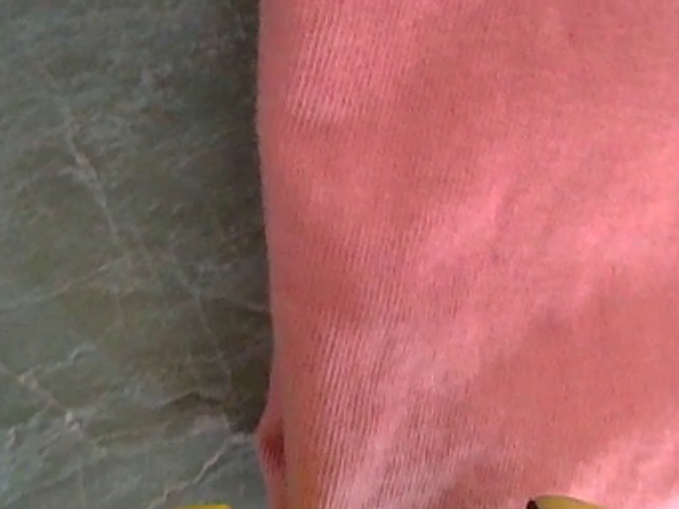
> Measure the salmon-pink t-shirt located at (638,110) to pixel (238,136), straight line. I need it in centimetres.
About 5.3 cm
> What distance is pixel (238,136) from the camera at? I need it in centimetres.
About 10.2 cm
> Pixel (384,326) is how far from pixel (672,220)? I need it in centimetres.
About 4.7 cm
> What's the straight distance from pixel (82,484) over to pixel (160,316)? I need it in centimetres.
About 2.6 cm
